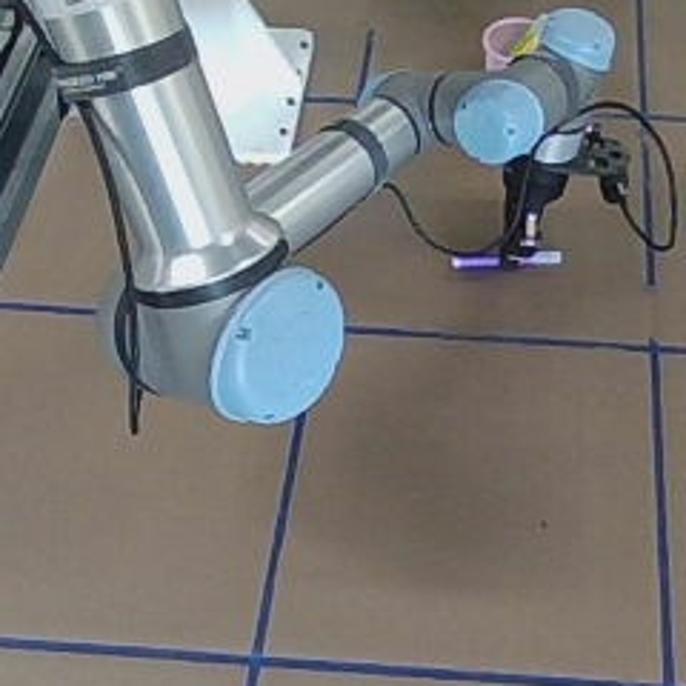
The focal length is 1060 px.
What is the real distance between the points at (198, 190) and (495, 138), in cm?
36.8
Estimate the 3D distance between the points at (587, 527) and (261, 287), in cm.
51.4
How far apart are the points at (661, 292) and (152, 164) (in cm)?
74.9
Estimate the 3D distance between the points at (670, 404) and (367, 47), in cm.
73.0
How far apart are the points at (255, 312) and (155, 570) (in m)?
0.460
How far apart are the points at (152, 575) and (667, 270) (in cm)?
70.1
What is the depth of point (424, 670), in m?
1.018
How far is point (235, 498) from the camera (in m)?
1.126
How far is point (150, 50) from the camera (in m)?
0.665
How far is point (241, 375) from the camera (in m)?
0.734
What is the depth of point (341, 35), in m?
1.566
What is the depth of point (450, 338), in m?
1.246
